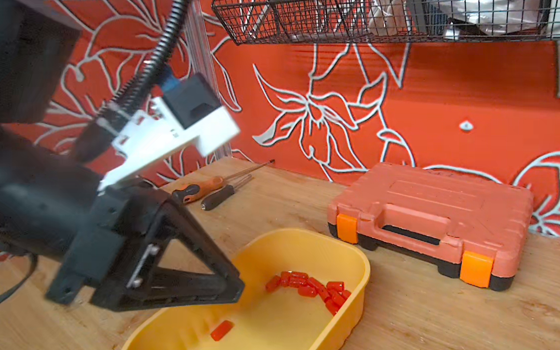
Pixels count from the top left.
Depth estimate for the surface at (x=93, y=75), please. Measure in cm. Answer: Roughly 74.9 centimetres
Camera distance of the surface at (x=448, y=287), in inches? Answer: Roughly 15.5 inches
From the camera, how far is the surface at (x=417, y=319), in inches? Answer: Roughly 14.3 inches
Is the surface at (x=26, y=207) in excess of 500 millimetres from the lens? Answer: No
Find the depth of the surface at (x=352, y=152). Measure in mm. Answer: Roughly 697 millimetres
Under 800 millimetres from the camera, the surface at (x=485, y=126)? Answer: Yes
